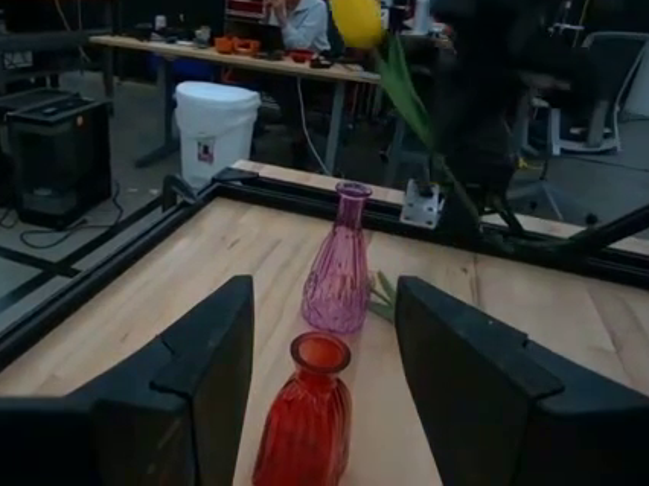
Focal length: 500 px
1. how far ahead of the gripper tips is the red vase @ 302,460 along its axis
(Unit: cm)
Around 14.3 cm forward.
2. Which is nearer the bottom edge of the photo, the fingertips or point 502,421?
Point 502,421 is closer to the bottom edge than the fingertips.
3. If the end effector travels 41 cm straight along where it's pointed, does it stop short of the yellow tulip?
no
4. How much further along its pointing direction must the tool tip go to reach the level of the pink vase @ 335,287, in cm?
Something like 33.6 cm.
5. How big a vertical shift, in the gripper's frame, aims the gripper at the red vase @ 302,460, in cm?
Target offset 19.6 cm down.
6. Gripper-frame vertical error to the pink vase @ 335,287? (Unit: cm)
It's 17.6 cm down.
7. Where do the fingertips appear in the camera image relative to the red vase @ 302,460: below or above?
In the camera image, the fingertips are above the red vase @ 302,460.
